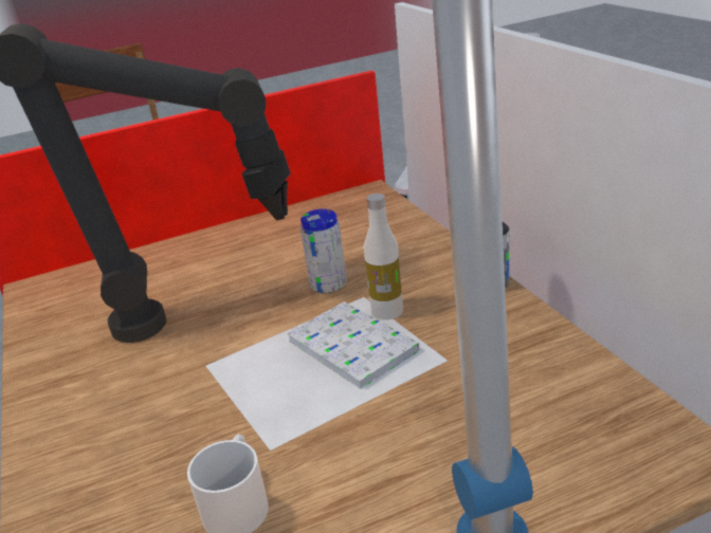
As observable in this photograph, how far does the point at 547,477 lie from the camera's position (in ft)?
3.06

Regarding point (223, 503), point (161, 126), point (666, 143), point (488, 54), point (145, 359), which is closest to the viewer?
point (488, 54)

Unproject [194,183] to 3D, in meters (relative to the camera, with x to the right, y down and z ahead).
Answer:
(-0.375, -0.193, 1.640)

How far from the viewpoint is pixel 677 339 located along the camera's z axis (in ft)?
3.67

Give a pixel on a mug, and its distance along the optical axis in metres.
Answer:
(223, 473), 0.956 metres

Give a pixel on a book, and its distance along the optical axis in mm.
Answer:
(353,344), 1202 mm

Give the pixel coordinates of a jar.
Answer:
(323, 251)

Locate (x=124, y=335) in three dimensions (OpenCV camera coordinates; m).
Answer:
(-0.426, 0.127, 1.299)

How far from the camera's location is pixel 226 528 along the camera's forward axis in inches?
35.01

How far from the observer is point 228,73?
121.6 cm

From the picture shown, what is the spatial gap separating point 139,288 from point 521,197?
2.470 ft

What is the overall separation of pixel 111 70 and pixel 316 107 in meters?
0.65

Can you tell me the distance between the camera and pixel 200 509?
890 mm

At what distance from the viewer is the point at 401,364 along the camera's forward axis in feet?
3.84

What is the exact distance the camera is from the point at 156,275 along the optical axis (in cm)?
152.4

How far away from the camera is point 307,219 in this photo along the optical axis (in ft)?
4.37

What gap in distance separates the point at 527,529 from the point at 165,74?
0.86 metres

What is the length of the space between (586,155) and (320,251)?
0.50 meters

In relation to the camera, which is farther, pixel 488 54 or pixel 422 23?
pixel 422 23

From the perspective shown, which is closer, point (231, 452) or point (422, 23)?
point (231, 452)

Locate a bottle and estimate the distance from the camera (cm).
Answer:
[382, 262], 122.5 cm
